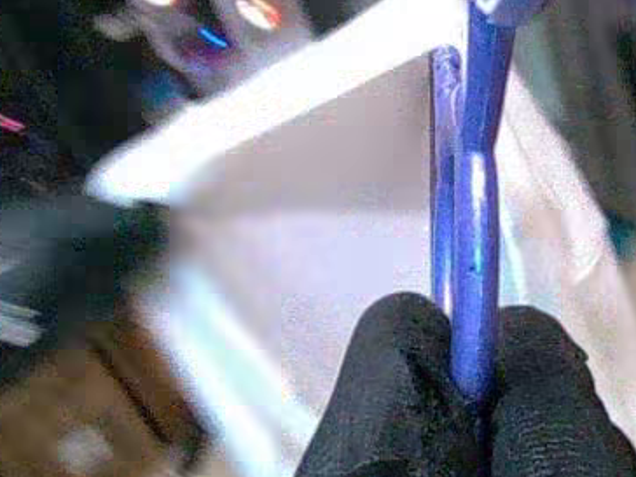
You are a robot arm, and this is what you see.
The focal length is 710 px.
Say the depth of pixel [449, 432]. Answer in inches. 2.5 in.
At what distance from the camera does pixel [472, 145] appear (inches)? 3.0 in.
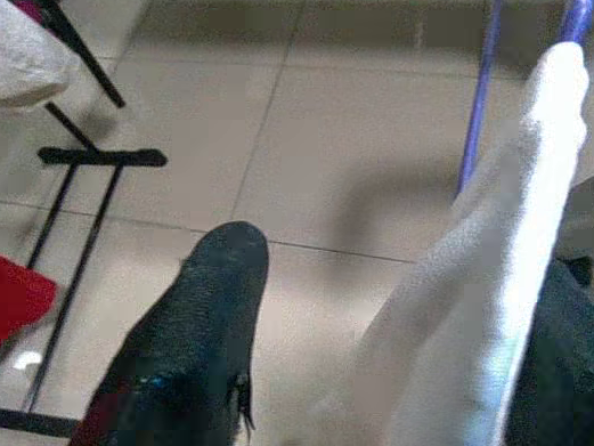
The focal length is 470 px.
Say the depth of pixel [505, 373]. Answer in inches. 2.4 in.
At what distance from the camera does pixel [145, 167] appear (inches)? 47.8 in.
